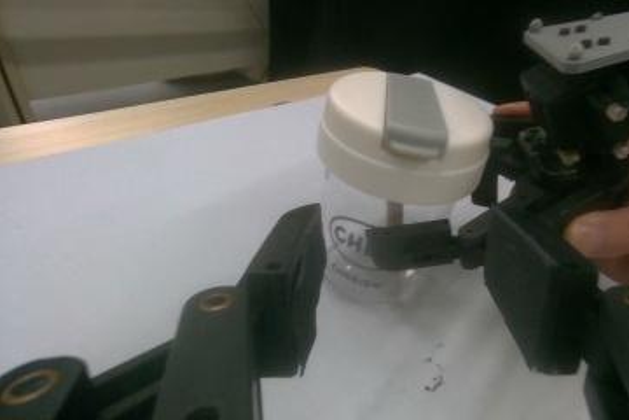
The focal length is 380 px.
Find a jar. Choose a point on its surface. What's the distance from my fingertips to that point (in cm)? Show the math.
Where the fingertips would meet: pixel (401, 235), depth ~ 11.4 cm
Jar: pixel (406, 128), depth ~ 14.9 cm
Ahead = object depth - fingertip depth = 14.9 - 11.4 = 3.5 cm
Right of the fingertips ~ 0.5 cm
Down from the fingertips ~ -4.0 cm
Straight-line distance = sqrt(ahead**2 + right**2 + down**2) = sqrt(3.5**2 + 0.5**2 + (-4.0)**2) = 5.3 cm
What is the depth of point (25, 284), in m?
0.20
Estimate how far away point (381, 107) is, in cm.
16.9
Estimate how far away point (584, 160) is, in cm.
17.5
